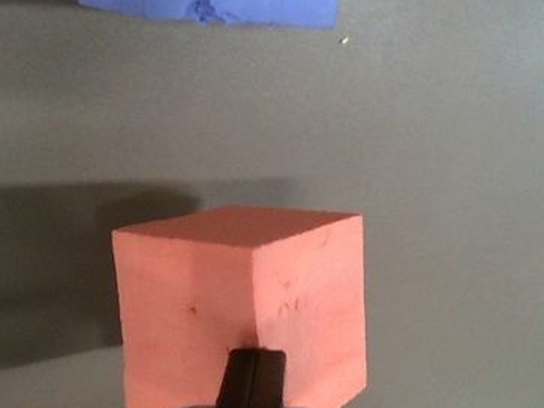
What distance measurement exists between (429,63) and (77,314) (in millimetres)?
197

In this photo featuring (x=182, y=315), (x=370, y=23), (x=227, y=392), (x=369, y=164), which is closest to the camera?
(x=227, y=392)

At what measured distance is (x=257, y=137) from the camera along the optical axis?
0.800 feet

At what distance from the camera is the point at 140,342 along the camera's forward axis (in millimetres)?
187

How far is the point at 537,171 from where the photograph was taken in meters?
0.362

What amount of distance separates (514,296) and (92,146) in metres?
0.310

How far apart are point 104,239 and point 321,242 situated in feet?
0.294

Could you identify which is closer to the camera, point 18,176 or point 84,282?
point 18,176

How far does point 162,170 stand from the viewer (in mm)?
226

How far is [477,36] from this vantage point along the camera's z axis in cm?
29.4

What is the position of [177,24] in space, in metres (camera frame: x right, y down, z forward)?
(-0.034, -0.065, 0.210)

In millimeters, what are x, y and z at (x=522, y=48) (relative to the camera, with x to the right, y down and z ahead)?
(140, -87, 316)

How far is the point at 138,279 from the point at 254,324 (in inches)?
1.76

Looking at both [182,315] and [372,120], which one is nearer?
[182,315]

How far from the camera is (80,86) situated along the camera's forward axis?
0.199 meters

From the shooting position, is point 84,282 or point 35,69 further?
point 84,282

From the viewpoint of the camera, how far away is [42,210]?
0.680ft

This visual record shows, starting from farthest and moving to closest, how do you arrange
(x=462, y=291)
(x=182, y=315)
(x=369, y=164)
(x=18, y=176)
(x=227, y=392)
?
(x=462, y=291), (x=369, y=164), (x=18, y=176), (x=182, y=315), (x=227, y=392)

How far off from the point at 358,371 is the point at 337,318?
0.081ft

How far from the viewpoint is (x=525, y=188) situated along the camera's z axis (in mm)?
360

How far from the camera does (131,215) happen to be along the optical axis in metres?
0.226

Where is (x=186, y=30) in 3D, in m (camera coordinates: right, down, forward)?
(-0.031, -0.064, 0.213)

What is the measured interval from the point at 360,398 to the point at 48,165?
0.227 metres
